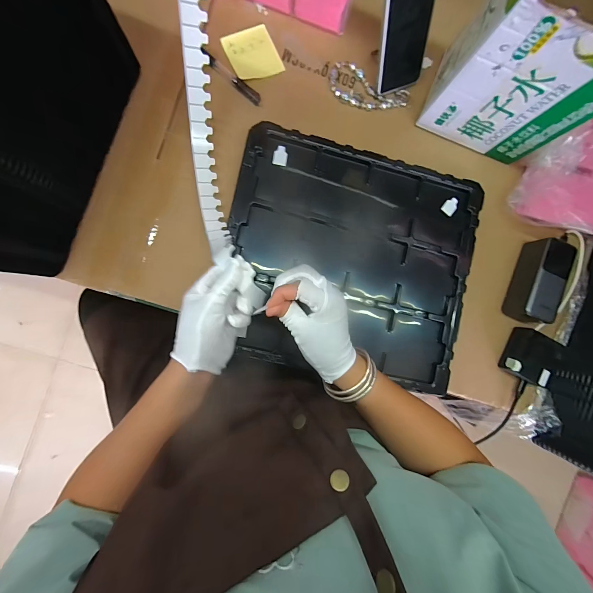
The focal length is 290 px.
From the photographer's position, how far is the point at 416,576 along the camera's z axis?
0.633ft

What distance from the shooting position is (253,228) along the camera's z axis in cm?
43.3

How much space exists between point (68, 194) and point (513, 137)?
25.06 inches

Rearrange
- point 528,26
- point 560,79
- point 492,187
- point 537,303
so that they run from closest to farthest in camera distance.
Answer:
point 528,26 < point 560,79 < point 537,303 < point 492,187

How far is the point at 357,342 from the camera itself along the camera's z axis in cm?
44.1

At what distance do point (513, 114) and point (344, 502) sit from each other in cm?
52.3

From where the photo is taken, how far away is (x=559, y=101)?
14.66 inches

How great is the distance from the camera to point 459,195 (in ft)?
1.522

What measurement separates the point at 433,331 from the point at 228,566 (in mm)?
381

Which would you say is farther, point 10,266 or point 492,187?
point 492,187

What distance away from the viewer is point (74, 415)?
1.159 m

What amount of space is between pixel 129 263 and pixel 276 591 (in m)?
0.418

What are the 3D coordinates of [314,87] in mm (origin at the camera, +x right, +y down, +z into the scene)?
(28, -328, 463)

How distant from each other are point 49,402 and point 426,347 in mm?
1354

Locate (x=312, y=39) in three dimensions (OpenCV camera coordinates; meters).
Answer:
(0.026, -0.409, 0.469)

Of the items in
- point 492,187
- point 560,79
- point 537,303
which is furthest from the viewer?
point 492,187

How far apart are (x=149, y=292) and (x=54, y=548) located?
0.972 feet

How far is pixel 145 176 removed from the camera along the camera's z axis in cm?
44.1

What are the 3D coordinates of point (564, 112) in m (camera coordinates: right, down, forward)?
(0.350, -0.240, 0.384)

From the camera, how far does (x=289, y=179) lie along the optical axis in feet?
1.434

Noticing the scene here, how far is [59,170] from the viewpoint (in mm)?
360

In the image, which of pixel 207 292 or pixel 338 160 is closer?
pixel 207 292
